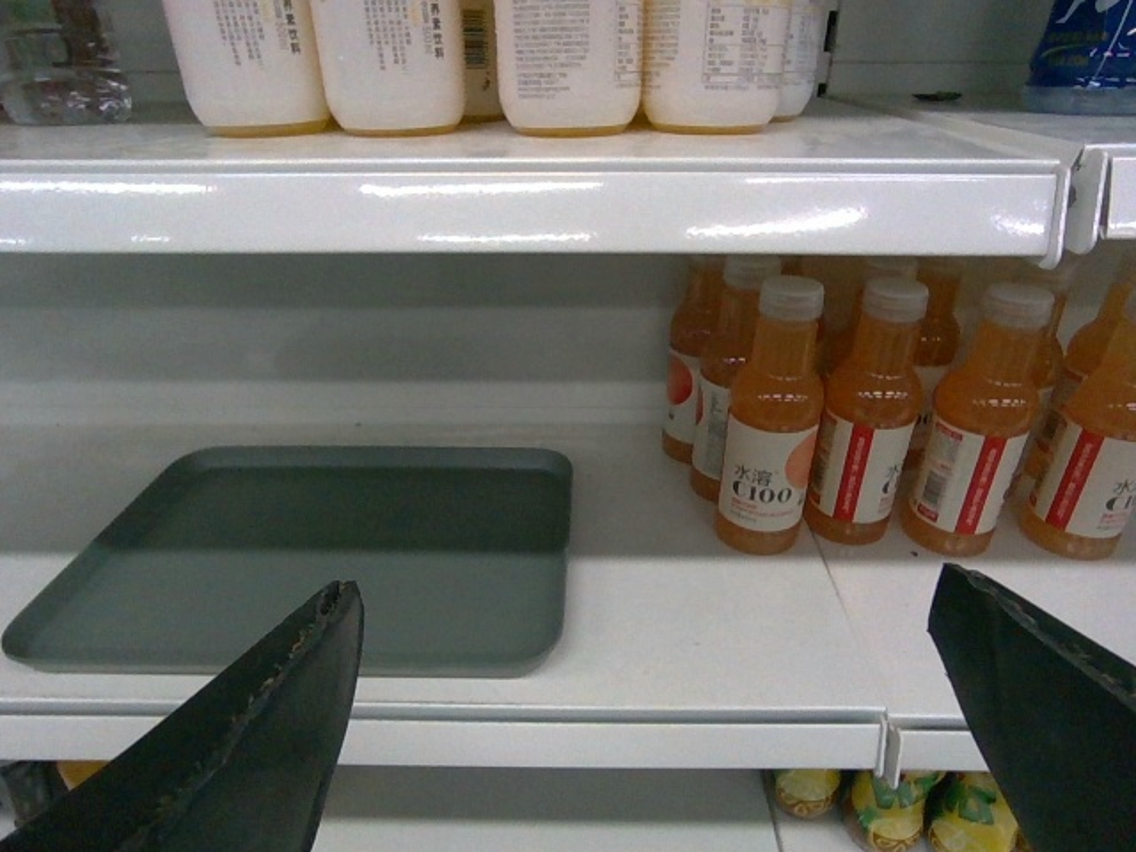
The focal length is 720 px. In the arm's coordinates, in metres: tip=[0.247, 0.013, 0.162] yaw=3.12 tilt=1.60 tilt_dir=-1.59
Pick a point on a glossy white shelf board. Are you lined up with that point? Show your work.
Glossy white shelf board: pixel (710, 622)
Spot straight below the gripper: below the image
Offset right in the image: about 0.071 m
Offset up in the image: about 0.272 m
Image right, in the arm's axes = (cos(yaw), sin(yaw)) = (cos(3.12), sin(3.12)) = (-1.000, 0.022)
Image up, in the arm's axes = (-sin(yaw), cos(yaw)) = (-0.022, -1.000)
Move = offset right * image right + offset up * image up = 0.071 * (-1.000, 0.022) + 0.272 * (-0.022, -1.000) = (-0.077, -0.270) m
New position = tip + move = (0.247, 0.013) + (-0.077, -0.270) = (0.170, -0.257) m
Distance to move = sqrt((-0.077)^2 + (-0.270)^2) = 0.281 m
Lined up (within 0.02 m)? 0.281 >= 0.02, so no
